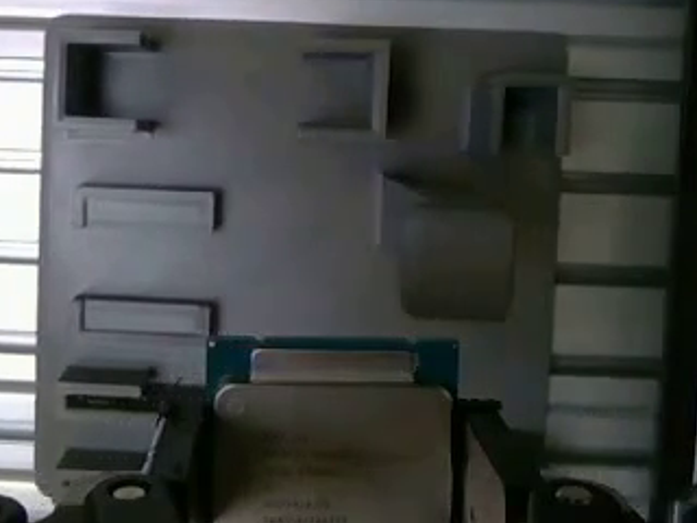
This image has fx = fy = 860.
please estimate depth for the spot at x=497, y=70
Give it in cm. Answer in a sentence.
It's about 36.0 cm away.
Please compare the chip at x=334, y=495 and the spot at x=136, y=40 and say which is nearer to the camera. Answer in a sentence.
The closer one is the chip at x=334, y=495.
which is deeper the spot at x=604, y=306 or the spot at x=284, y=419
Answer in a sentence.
The spot at x=604, y=306 is more distant.
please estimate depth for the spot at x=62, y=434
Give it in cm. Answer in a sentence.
The spot at x=62, y=434 sits about 36.8 cm away.
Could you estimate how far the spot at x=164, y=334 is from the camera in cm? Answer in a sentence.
It's 36.2 cm away.
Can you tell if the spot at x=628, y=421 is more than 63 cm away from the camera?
no
